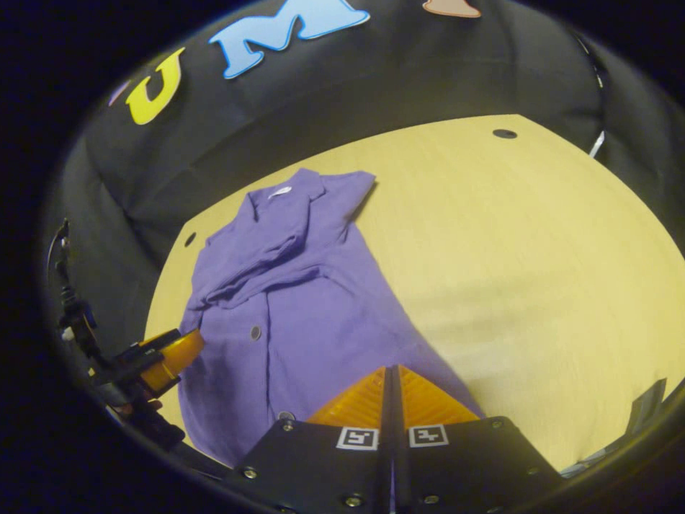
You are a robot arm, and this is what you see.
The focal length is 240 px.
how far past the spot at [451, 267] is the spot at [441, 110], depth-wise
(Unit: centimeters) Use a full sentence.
The spot at [441, 110] sits deeper in the scene than the spot at [451, 267], by 21.6 centimeters.

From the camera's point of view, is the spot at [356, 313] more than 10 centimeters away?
yes

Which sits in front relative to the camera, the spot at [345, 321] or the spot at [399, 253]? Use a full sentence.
Of the spot at [345, 321] and the spot at [399, 253], nearest the camera position is the spot at [345, 321].

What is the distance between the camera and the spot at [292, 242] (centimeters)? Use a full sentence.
Measured from the camera, the spot at [292, 242] is 28.8 centimeters away.

